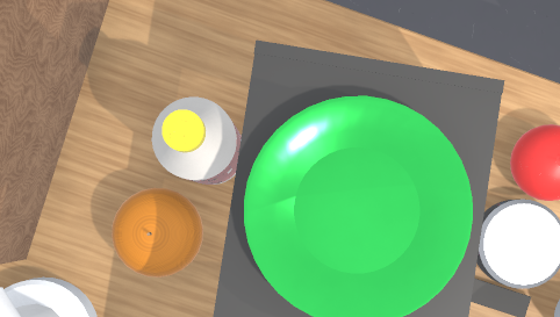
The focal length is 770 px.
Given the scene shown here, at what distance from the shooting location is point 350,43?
0.764 m

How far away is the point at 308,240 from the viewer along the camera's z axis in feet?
1.852

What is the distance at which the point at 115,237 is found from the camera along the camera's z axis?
2.273 feet

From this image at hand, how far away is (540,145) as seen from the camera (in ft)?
2.277

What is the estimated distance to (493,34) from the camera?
1.623 metres

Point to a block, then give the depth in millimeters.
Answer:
[500, 299], 732 millimeters

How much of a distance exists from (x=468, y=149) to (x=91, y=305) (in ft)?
1.286

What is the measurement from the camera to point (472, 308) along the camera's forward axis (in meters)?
0.746

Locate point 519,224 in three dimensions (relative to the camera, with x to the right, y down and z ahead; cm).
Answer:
(22.6, 6.2, 71.5)

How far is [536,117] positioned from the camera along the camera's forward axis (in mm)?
757

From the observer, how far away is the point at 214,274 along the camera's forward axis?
75.1cm

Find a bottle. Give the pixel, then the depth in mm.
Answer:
[196, 141], 557 mm

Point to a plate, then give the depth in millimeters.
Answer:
(358, 210), 565 millimeters

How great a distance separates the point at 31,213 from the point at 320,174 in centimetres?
30.9

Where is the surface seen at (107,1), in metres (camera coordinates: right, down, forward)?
(-0.166, -0.151, 0.765)
